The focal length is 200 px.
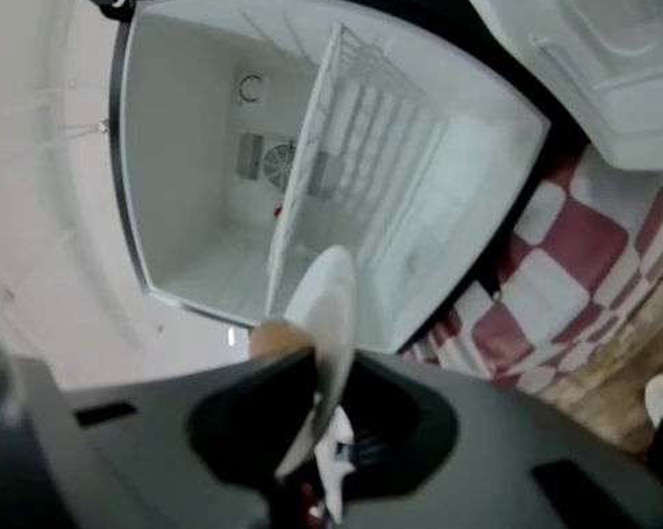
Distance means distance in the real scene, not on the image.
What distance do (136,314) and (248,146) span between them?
358.4 cm

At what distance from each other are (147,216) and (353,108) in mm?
343

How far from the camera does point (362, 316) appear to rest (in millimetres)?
351

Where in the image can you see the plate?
[327, 308]

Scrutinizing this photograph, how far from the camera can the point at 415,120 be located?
0.922ft

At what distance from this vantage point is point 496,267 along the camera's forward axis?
0.705 ft

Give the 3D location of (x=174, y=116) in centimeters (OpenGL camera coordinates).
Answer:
(-19.1, 18.0, -17.5)

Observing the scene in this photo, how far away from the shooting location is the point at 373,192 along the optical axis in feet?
1.197

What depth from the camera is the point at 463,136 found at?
0.234 m

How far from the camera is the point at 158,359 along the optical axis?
2.729 metres

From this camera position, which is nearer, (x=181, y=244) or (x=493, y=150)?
(x=493, y=150)

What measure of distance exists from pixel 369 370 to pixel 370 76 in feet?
1.074

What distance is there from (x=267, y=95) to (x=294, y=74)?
57mm

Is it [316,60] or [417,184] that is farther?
[417,184]

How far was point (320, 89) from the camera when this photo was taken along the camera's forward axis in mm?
132

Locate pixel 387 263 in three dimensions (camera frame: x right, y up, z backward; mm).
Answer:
(112, 2, -405)

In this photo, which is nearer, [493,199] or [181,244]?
[493,199]

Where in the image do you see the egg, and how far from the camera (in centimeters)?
[272,340], 12.4 centimeters

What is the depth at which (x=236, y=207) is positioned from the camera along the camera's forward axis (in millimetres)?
389
